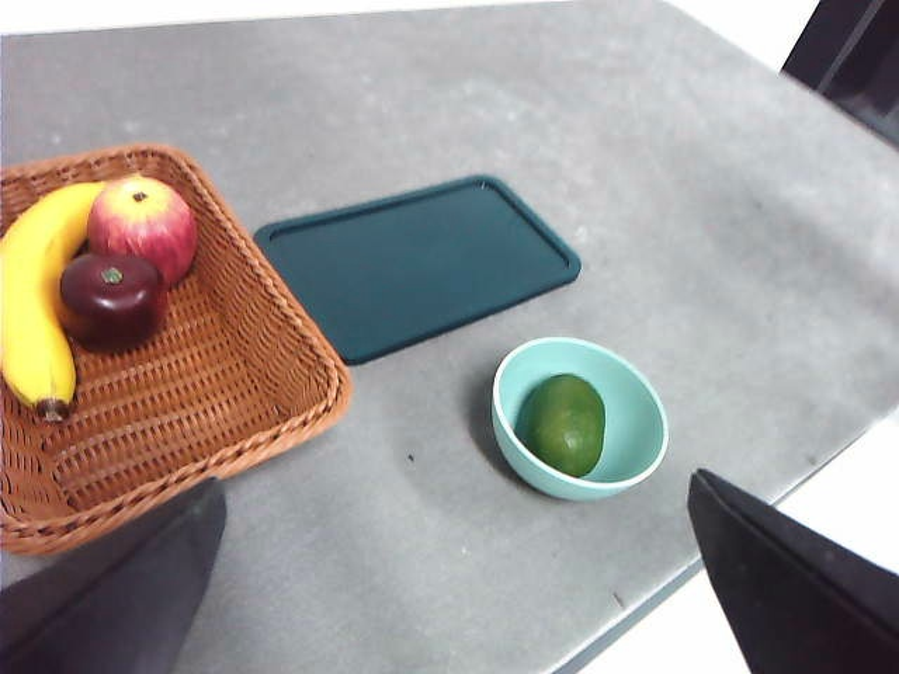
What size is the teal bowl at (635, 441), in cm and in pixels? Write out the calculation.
Real size ≈ 12.1 cm
Opposite edges: (493, 418), (666, 418)
Size in pixels = 666 − 493 = 173 px
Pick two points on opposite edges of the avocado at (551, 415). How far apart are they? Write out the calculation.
Real size ≈ 5.9 cm
Opposite edges: (524, 404), (603, 438)
Size in pixels = √((603 − 524)² + (438 − 404)²) = 86 px
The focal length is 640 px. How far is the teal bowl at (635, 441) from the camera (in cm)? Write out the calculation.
Depth = focal length × real size ÷ size in pixels = 640 × 12.1 ÷ 173 = 44.8 cm
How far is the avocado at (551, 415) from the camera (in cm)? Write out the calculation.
Depth = focal length × real size ÷ size in pixels = 640 × 5.9 ÷ 86 = 43.9 cm
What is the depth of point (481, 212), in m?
0.623
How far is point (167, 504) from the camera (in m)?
0.108
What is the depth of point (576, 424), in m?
0.422
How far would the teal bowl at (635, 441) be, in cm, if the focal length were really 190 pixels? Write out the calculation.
Depth = focal length × real size ÷ size in pixels = 190 × 12.1 ÷ 173 = 13.3 cm
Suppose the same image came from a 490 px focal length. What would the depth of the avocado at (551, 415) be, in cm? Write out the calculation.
Depth = focal length × real size ÷ size in pixels = 490 × 5.9 ÷ 86 = 33.6 cm
